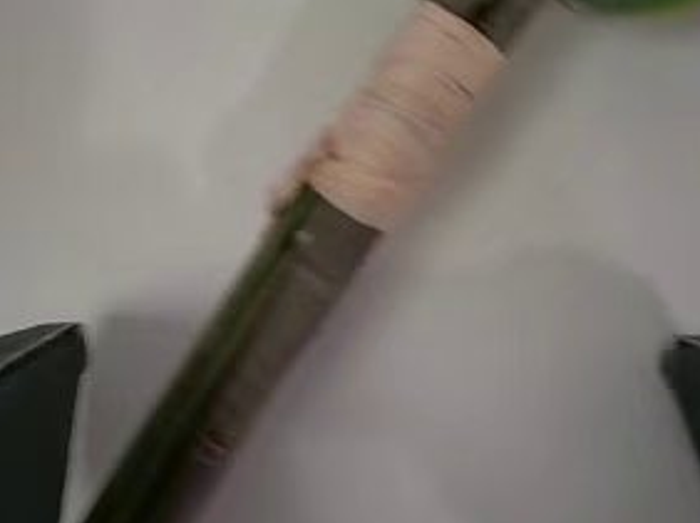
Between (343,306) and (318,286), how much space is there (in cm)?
1.2

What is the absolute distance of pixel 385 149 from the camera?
0.095 meters

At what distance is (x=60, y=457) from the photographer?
3.26 inches

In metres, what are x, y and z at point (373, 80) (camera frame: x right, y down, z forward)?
(0.002, -0.018, 0.098)

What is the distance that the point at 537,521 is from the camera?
10.4 centimetres

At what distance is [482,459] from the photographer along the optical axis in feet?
0.344

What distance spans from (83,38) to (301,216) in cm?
3.9

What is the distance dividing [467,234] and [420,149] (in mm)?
17

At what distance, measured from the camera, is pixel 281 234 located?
96mm

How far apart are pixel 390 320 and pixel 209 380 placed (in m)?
0.023

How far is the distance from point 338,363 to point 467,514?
0.82 inches

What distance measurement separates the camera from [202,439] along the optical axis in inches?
3.73

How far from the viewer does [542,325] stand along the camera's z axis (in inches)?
4.29

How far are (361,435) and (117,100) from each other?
47 millimetres

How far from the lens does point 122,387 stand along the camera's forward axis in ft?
0.335

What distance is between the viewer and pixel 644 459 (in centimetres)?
10.6

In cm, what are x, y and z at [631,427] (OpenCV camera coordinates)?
(3.0, 1.8, 10.7)

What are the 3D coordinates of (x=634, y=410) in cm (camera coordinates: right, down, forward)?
(3.1, 1.6, 10.7)
